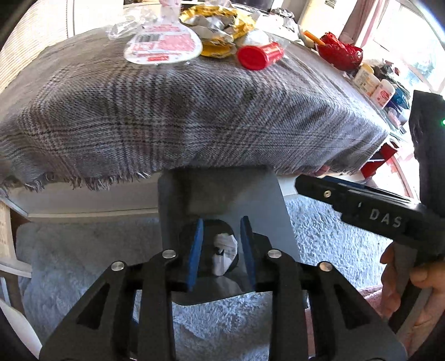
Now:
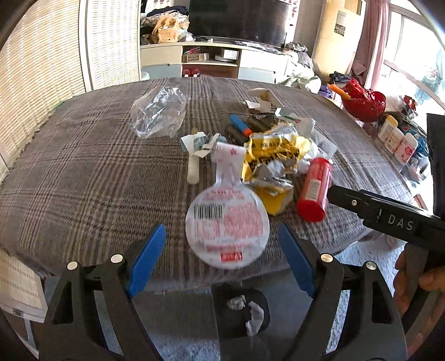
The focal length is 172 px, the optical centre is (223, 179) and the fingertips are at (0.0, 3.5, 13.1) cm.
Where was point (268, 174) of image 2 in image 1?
[206, 24]
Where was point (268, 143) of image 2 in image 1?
[209, 8]
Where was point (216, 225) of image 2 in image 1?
[151, 44]
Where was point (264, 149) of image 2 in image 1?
[205, 12]
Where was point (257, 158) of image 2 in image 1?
[198, 15]
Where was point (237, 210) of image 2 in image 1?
[172, 37]
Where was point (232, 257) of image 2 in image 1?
[159, 58]
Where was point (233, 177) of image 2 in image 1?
[172, 17]
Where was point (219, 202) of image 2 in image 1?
[158, 33]
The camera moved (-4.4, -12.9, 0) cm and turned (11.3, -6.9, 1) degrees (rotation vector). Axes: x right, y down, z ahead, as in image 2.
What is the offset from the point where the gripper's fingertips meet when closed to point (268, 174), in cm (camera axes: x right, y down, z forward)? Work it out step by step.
In image 1: (206, 24)
Lens distortion: too large to triangulate
Depth by eye ≈ 15.3 cm
Right of the camera ≈ 4.2 cm
Down from the camera ≈ -0.4 cm
From the fingertips = (right, down, depth) - fingertips = (4.2, -0.4, 15.3) - (0.0, 3.5, 13.1) = (4.2, -3.9, 2.2) cm
Between the fingers? no
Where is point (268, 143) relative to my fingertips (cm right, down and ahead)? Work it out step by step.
In image 1: (209, 8)
Lens distortion: too large to triangulate
Depth by eye ≈ 15.3 cm
Right of the camera ≈ 4.2 cm
Down from the camera ≈ -3.3 cm
From the fingertips = (right, down, depth) - fingertips = (4.2, -3.3, 15.3) - (0.0, 3.5, 13.1) = (4.2, -6.8, 2.2) cm
Between the fingers? no
